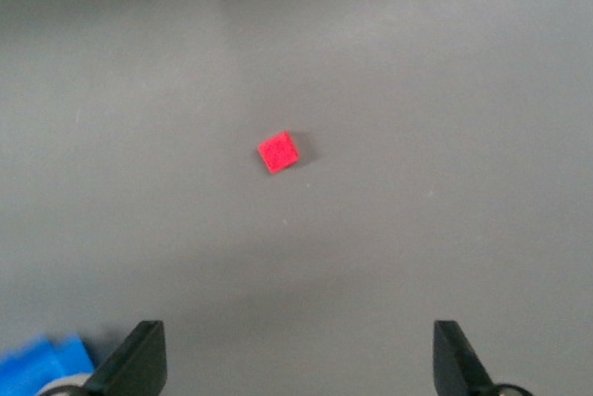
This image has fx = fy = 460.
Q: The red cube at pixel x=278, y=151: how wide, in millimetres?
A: 43 mm.
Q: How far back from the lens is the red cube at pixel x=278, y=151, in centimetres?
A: 54.7 cm.
